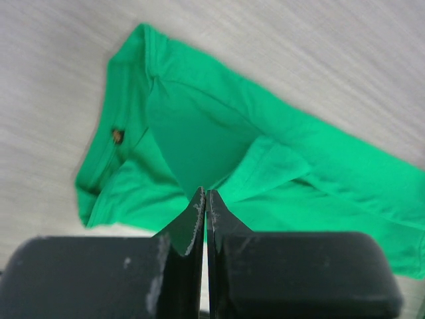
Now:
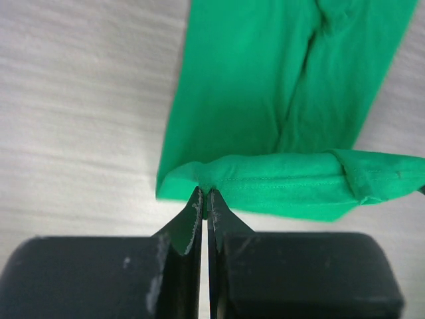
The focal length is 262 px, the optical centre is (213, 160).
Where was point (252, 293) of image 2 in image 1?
on the gripper
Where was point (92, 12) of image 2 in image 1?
[250, 29]
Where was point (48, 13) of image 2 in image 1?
[223, 22]
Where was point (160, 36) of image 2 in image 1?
[285, 57]
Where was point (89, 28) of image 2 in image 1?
[245, 38]
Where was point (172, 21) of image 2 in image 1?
[295, 49]
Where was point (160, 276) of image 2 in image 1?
on the gripper
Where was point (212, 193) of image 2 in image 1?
on the gripper
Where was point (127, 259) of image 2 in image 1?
on the gripper
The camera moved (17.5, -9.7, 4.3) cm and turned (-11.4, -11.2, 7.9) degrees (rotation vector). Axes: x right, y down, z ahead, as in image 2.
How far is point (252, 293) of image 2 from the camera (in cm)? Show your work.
In image 1: it moves with the camera, so can't triangulate
Depth by eye ≈ 3.0 cm
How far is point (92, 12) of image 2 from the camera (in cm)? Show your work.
In image 1: (250, 29)
Lens distortion: small
Corrected for the turn = (250, 29) rotated by (11.4, 11.2, -7.9) degrees = (287, -61)
Shift in x = 287 - 92 = 195 px
Pixels from centre = 287 - 213 = 74 px
Depth = (focal length × move right - pixels from centre × move ahead) / shift = (262 × 17.5 - 74 × 4.3) / 195 = (4585 - 318.2) / 195 = 4266.8 / 195 = 21.9 cm
